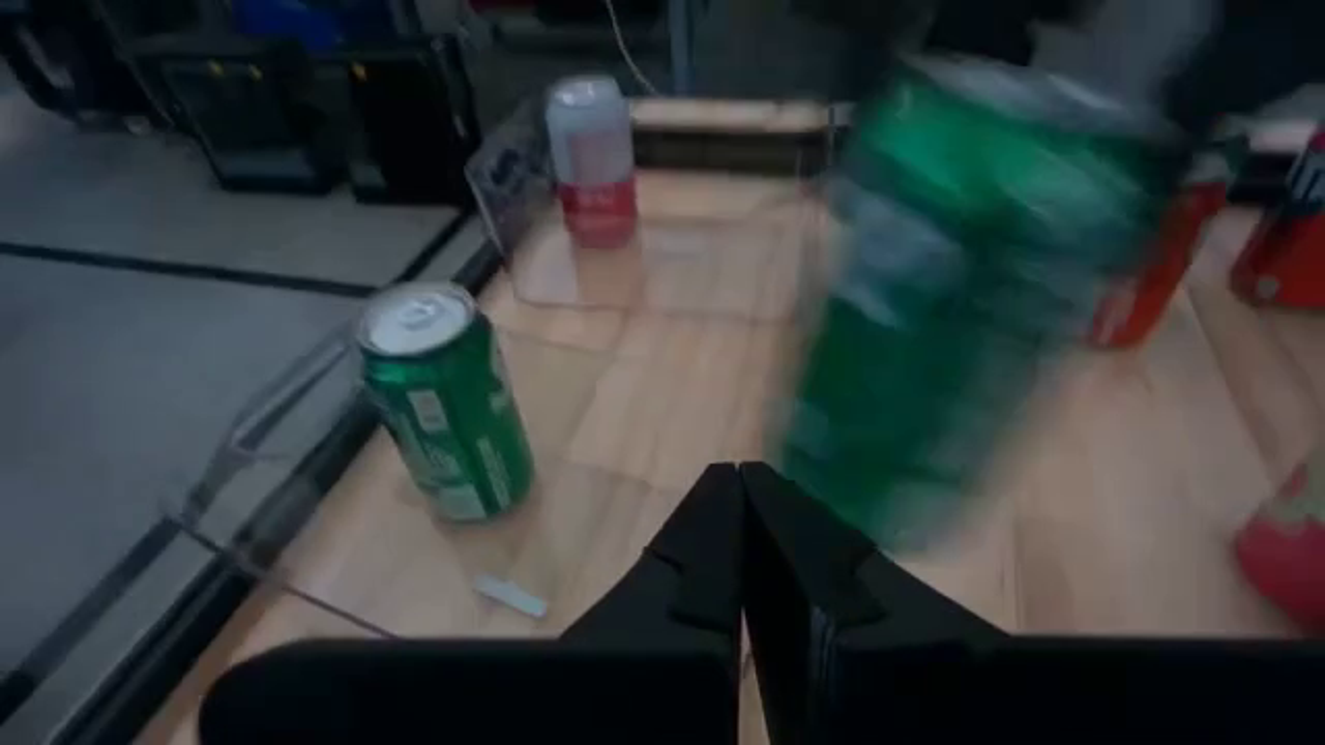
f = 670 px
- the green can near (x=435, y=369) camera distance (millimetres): 295
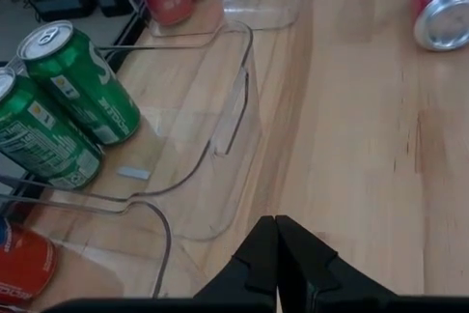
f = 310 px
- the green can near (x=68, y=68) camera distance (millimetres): 276
